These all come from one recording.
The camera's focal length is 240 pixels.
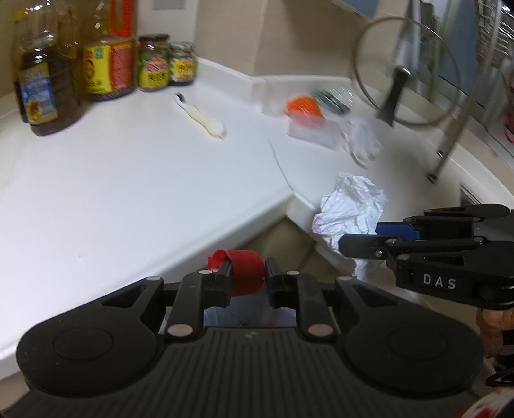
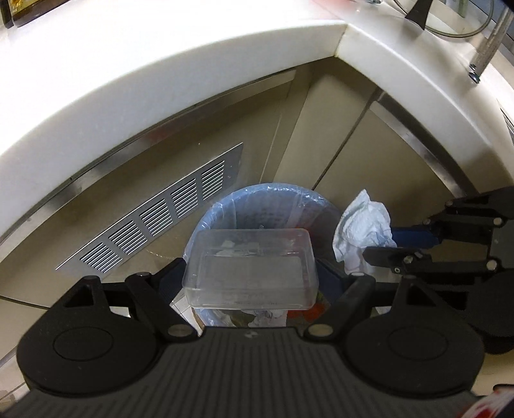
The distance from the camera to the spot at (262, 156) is thirty-two centimetres.
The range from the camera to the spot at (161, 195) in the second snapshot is twenty-two centimetres.
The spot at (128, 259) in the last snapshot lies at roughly twenty-six centimetres from the camera.
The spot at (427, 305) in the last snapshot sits seven centimetres from the camera.
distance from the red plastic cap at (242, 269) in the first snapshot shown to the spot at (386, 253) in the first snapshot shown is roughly ten centimetres
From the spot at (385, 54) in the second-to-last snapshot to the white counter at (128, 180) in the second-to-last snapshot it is seventy-seven centimetres.
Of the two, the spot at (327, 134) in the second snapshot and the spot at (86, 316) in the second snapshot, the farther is the spot at (327, 134) in the second snapshot.
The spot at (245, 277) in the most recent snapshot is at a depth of twelve centimetres.
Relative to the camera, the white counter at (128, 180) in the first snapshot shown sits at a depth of twenty-five centimetres.
